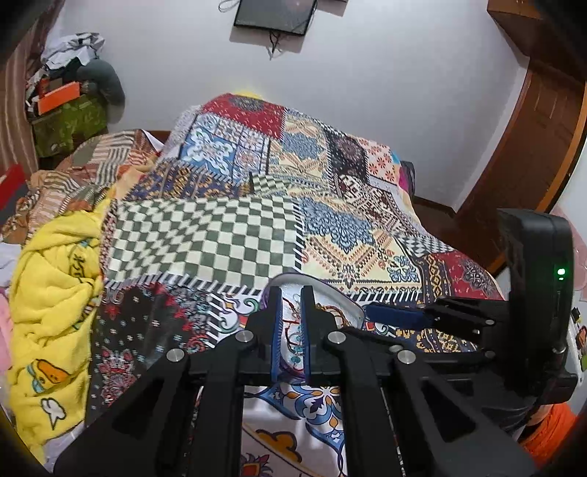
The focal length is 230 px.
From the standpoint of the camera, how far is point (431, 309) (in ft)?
0.489

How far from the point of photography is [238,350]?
0.071m

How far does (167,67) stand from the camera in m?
0.909

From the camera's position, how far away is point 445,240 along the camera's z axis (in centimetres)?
165.4

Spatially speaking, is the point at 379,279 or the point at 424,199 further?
the point at 424,199

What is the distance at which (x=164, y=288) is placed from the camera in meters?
0.184

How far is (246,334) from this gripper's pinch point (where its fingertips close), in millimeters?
55

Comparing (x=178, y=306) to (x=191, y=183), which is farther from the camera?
(x=191, y=183)

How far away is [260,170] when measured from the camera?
1.695ft

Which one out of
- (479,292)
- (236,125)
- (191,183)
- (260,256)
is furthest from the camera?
(236,125)

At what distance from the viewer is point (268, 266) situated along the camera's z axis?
0.801 ft

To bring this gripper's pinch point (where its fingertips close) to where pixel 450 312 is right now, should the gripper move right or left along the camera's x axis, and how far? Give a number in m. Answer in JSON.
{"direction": "right", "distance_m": 0.121}

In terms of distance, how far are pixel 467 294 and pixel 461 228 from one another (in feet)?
6.477

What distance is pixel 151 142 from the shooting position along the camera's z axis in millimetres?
682

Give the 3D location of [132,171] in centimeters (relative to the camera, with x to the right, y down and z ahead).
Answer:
(-37.9, -15.3, 41.5)

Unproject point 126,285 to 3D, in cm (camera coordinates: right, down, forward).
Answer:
(-18.3, 5.3, 19.0)

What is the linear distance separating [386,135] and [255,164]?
128.5 cm

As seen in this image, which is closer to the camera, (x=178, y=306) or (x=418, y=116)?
(x=178, y=306)

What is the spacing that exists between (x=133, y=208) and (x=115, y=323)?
0.158 metres

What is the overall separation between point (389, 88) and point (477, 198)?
4.287ft

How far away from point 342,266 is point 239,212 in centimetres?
13.8

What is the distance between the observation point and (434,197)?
1.849 meters

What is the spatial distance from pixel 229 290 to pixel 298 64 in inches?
52.87

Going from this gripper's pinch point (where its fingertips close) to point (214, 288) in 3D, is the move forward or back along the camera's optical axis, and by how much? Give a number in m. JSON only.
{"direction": "forward", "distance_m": 0.079}

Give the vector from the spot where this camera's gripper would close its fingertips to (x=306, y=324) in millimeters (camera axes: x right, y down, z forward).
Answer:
(5, 2, -42)

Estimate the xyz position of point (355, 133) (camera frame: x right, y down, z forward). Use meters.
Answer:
(0.418, -0.710, 1.392)

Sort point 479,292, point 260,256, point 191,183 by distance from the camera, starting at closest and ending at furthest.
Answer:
point 260,256
point 479,292
point 191,183
